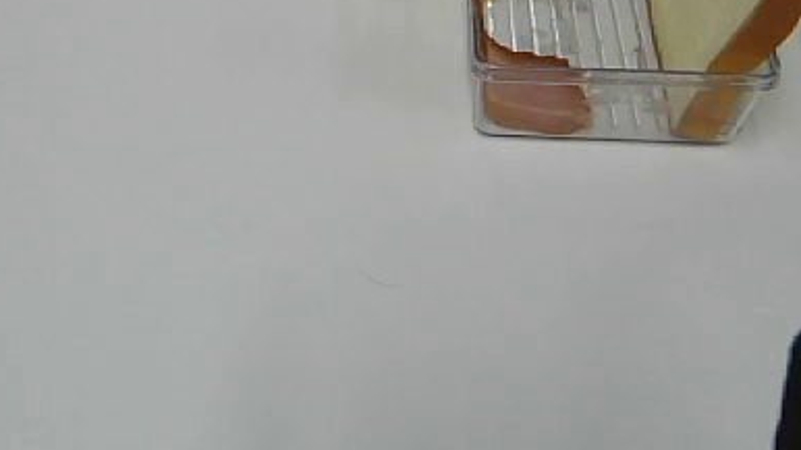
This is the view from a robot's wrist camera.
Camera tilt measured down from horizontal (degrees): 53°
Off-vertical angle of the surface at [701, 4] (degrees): 9°
